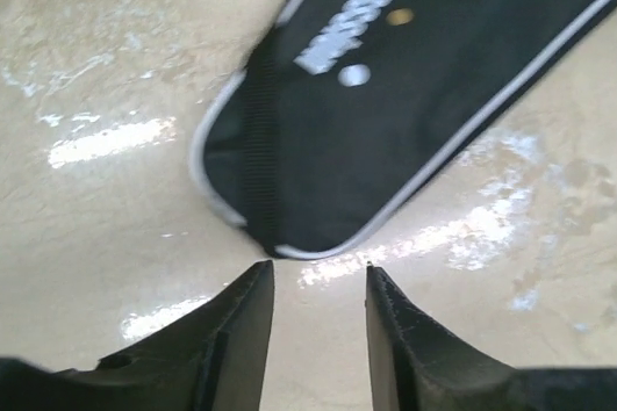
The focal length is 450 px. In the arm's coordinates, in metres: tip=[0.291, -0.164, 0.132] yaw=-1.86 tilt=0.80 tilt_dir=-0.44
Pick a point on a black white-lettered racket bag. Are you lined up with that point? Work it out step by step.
Black white-lettered racket bag: pixel (421, 23)
Spot straight below the gripper: (297, 230)
Offset right in the image ≈ 0.066 m
Offset up in the image ≈ 0.114 m
Image right, in the arm's axes = (cos(yaw), sin(yaw)) = (cos(-1.86), sin(-1.86)) = (-0.285, -0.958)
Image up, in the arm's axes = (-sin(yaw), cos(yaw)) = (0.958, -0.285)
Move = offset right × image right + offset up × image up = 0.066 × (-0.285, -0.958) + 0.114 × (0.958, -0.285) = (0.090, -0.096) m
Target = tip + move = (0.291, -0.164) + (0.090, -0.096) = (0.381, -0.260) m
Length of the move = √(0.090² + (-0.096)²) = 0.132 m
Lined up (within 0.02 m)? 0.132 ≥ 0.02, so no
